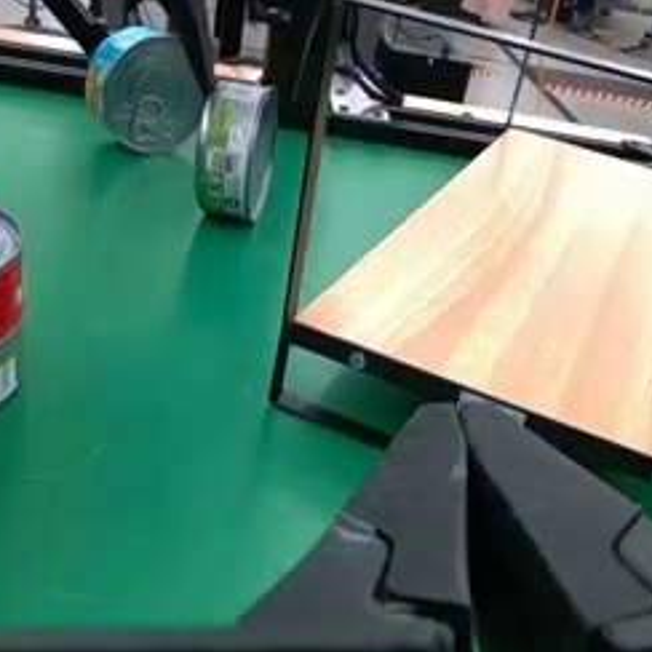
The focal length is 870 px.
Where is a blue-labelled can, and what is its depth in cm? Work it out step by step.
Position in the image: (140, 81)
Opposite edges: (115, 36), (171, 148)
Size in the image = sqrt((171 - 115)^2 + (148 - 36)^2) = 125 px
Actual size ≈ 8.9 cm
Distance from the camera = focal length * actual size / size in the image = 870 * 8.9 / 125 = 61.9 cm
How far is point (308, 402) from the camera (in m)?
0.394
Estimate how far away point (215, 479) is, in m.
0.338
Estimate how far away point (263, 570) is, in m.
0.301
